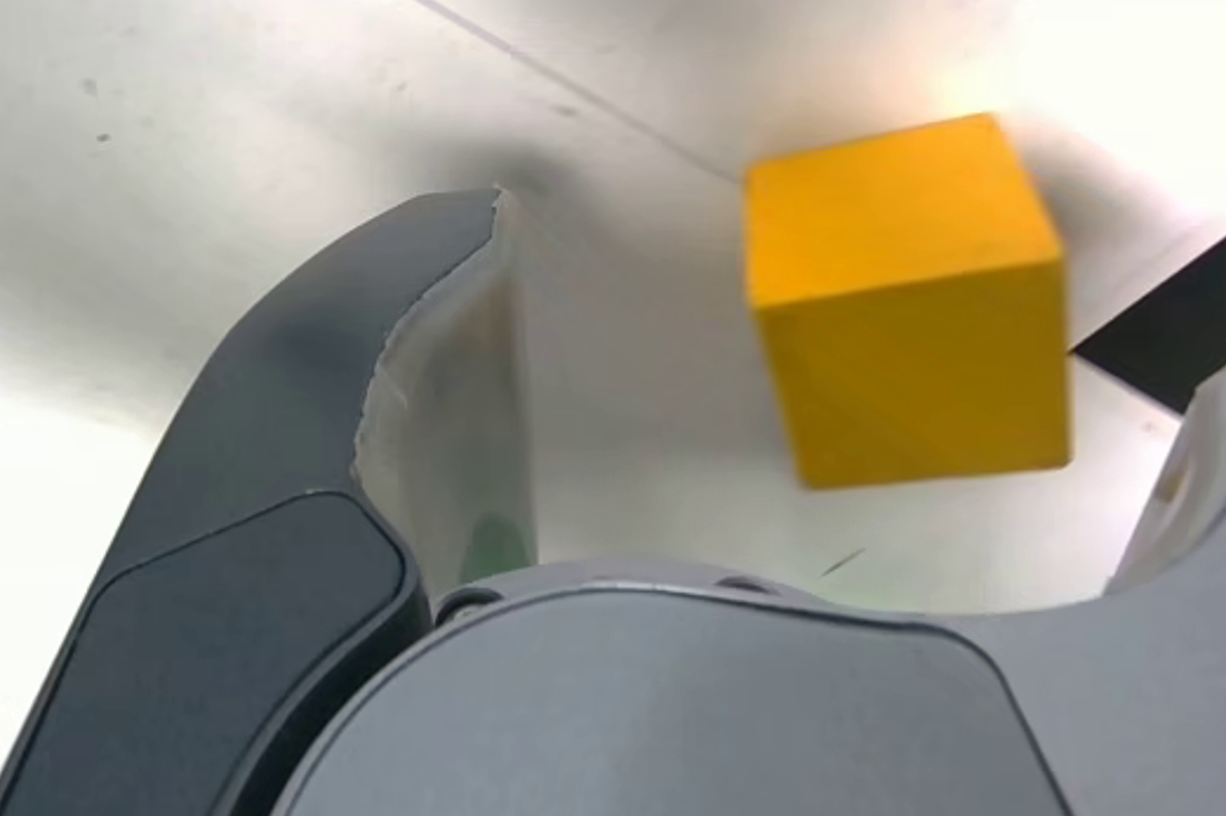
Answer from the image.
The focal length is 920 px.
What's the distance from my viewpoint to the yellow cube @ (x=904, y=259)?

About 12.4 centimetres.

